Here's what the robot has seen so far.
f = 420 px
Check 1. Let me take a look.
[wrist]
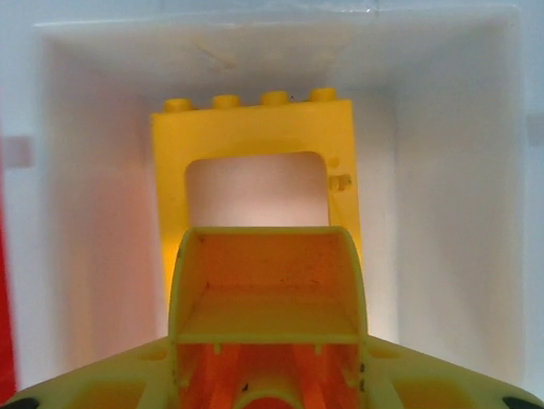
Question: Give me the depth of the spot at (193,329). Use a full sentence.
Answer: The depth of the spot at (193,329) is 0.076 metres.

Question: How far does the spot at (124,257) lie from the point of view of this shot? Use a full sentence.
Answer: The camera is separated from the spot at (124,257) by 0.130 metres.

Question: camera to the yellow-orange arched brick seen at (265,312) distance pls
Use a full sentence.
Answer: The range from the camera to the yellow-orange arched brick seen at (265,312) is 0.083 metres.

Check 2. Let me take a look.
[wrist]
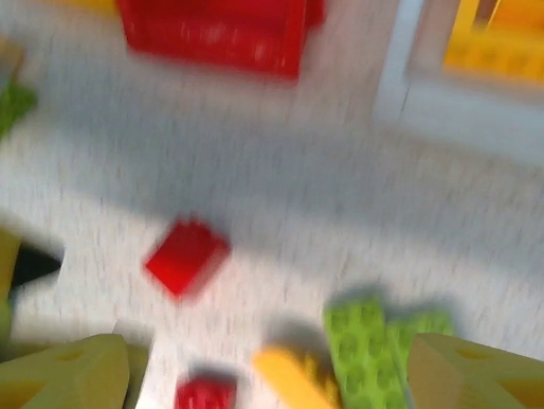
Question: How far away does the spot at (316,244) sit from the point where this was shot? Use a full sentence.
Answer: The camera depth at the spot at (316,244) is 0.256 metres.

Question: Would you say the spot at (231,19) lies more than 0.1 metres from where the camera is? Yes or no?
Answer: yes

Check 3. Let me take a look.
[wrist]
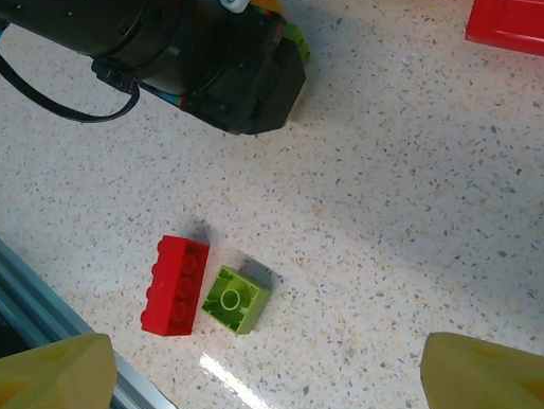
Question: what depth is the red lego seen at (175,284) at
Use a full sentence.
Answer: The z-distance from the camera to the red lego seen at (175,284) is 0.265 metres.

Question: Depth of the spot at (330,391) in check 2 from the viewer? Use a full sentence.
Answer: From the lens, the spot at (330,391) in check 2 is about 0.214 metres away.

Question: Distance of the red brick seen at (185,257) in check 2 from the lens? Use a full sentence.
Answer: The red brick seen at (185,257) in check 2 appears at a camera distance of 0.238 metres.

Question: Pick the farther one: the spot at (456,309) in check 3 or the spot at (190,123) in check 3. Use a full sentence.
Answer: Measured from the camera, the farther of the spot at (456,309) in check 3 and the spot at (190,123) in check 3 is the spot at (190,123) in check 3.

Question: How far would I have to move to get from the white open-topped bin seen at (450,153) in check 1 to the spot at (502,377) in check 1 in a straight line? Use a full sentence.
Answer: The distance separating the white open-topped bin seen at (450,153) in check 1 and the spot at (502,377) in check 1 is roughly 0.058 metres.

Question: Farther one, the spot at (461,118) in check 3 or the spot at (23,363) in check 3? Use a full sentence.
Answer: Checking the spot at (461,118) in check 3 against the spot at (23,363) in check 3, the farther from the camera turns out to be the spot at (461,118) in check 3.

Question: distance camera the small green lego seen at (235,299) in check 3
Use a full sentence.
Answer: Measured from the camera, the small green lego seen at (235,299) in check 3 is 0.266 metres away.

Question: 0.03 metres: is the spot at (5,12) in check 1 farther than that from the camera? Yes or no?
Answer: yes

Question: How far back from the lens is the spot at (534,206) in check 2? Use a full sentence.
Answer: Relative to the camera, the spot at (534,206) in check 2 sits at a depth of 0.237 metres.

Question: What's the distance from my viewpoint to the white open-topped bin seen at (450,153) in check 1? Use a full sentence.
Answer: The camera is separated from the white open-topped bin seen at (450,153) in check 1 by 0.117 metres.

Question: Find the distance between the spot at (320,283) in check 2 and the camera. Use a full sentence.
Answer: The spot at (320,283) in check 2 lies at roughly 0.251 metres from the camera.

